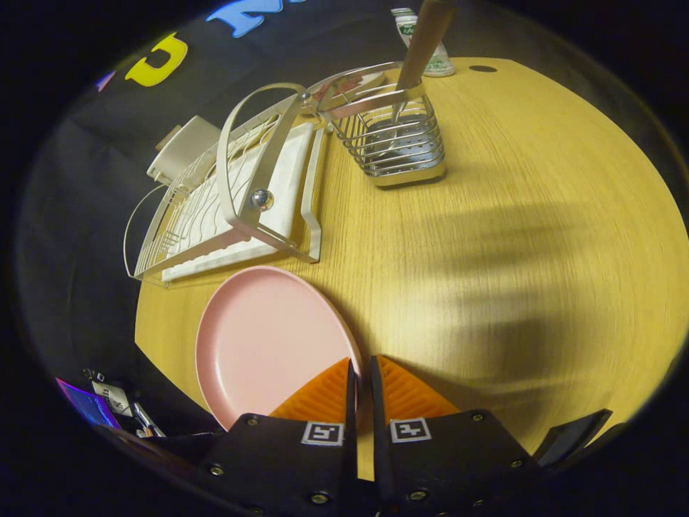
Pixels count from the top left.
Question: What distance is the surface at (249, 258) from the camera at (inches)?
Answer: Estimated at 8.9 inches.

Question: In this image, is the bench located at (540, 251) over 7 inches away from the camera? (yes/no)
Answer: no

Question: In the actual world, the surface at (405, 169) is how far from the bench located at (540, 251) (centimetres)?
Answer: Roughly 12.2 centimetres.

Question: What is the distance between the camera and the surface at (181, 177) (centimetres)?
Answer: Roughly 42.0 centimetres from the viewpoint.

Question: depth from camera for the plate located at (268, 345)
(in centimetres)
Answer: Approximately 18.9 centimetres.

